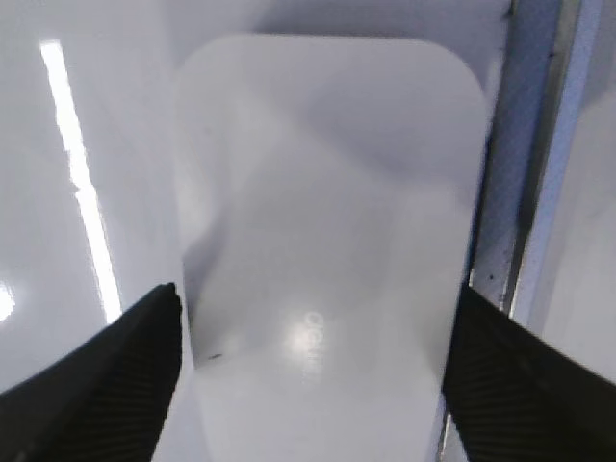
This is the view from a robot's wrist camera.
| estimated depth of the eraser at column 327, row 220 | 98 mm |
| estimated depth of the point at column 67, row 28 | 122 mm |
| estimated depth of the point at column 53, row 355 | 180 mm |
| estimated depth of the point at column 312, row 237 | 99 mm |
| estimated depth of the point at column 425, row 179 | 94 mm |
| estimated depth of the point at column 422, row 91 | 89 mm |
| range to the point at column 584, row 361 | 157 mm |
